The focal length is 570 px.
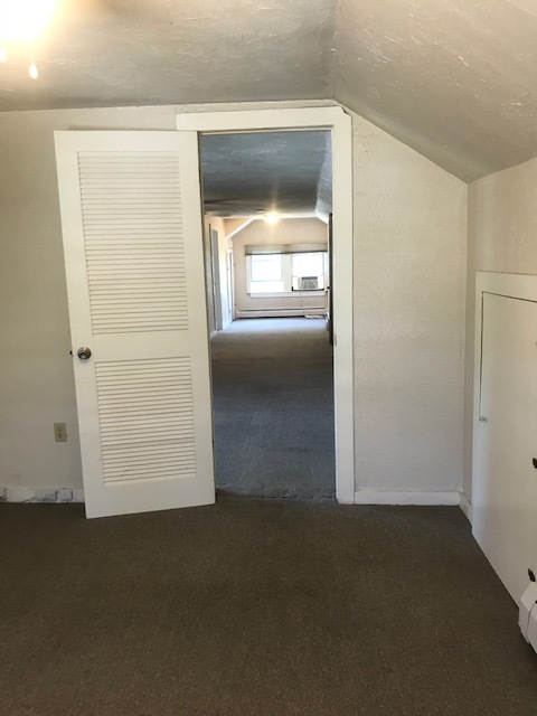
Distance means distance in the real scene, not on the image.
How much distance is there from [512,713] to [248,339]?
312 inches

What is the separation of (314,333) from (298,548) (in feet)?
23.8

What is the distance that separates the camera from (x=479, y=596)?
2176 millimetres

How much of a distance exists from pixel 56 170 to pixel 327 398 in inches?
122

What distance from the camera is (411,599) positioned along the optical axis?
218 cm

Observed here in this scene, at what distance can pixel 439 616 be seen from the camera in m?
2.07

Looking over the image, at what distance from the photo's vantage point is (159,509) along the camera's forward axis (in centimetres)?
301

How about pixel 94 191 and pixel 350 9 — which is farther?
pixel 94 191

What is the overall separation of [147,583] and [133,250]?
1.55m

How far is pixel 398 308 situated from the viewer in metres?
2.88

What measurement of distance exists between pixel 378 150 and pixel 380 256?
511mm

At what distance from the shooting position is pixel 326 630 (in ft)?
6.60

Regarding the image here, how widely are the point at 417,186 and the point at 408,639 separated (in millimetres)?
1999

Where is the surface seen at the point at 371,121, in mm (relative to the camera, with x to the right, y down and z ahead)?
(494, -1130, 2709)

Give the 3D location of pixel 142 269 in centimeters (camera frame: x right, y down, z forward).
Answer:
(-63, -45, 284)

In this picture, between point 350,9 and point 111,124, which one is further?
point 111,124

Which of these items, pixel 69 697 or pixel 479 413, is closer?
pixel 69 697

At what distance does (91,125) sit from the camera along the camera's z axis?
284cm

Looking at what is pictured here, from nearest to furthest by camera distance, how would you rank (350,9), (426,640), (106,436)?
(350,9) → (426,640) → (106,436)

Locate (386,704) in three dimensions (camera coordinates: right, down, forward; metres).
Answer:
(0.35, 1.02, 1.67)

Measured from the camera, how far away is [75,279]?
2787 millimetres

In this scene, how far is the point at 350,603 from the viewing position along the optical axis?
2.17m

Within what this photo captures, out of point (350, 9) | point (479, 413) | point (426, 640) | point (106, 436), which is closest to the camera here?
point (350, 9)
